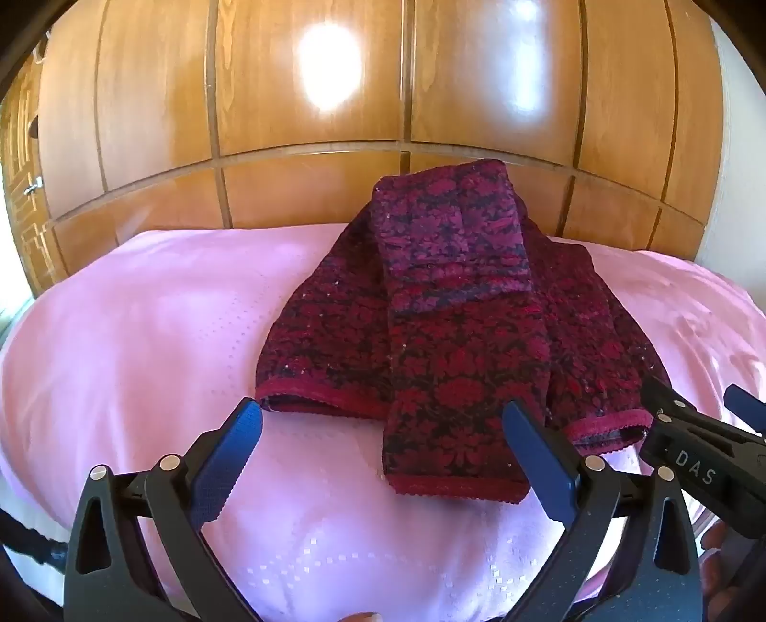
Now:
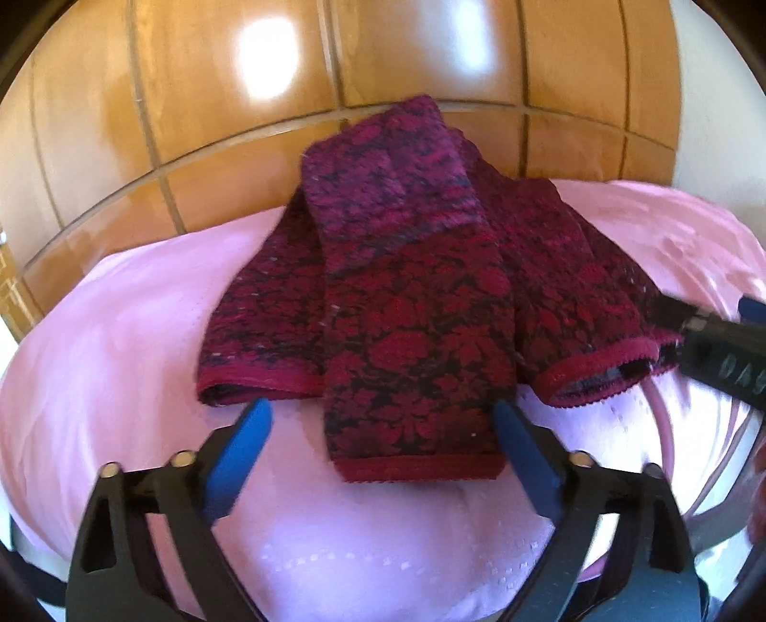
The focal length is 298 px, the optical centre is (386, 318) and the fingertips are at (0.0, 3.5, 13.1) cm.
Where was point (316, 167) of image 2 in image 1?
[388, 205]
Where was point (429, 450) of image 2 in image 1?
[474, 473]
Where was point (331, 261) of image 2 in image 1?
[396, 300]
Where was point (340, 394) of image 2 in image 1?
[406, 422]
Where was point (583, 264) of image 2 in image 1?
[606, 340]
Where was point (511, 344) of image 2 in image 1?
[544, 400]
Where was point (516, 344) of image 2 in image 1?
[547, 401]
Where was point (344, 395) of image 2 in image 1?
[410, 423]
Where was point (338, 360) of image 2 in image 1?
[406, 393]
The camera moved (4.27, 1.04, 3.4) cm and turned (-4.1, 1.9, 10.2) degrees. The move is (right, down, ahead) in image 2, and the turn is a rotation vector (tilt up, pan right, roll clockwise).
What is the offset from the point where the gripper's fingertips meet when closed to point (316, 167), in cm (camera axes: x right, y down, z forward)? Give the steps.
Match in image 1: (388, 205)
Lens distortion: too large to triangulate
Estimated depth ≈ 28.0 cm
Right of the camera ≈ -7.4 cm
Down from the camera ≈ -16.0 cm
From the fingertips = (right, down, depth) - fingertips = (-7.4, -16.0, 28.0) - (0.0, 3.5, 13.1) = (-7.4, -19.5, 14.9) cm
Would closing now pinch that exact spot? no
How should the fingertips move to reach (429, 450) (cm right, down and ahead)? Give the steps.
Match in image 1: (474, 473)
Lens distortion: too large to triangulate
Estimated depth ≈ 13.1 cm
Right of the camera ≈ 2.1 cm
Down from the camera ≈ 6.3 cm
From the fingertips = (right, down, depth) - fingertips = (2.1, 6.3, 13.1) - (0.0, 3.5, 13.1) = (2.1, 2.8, 0.0) cm
Would closing now pinch that exact spot? no
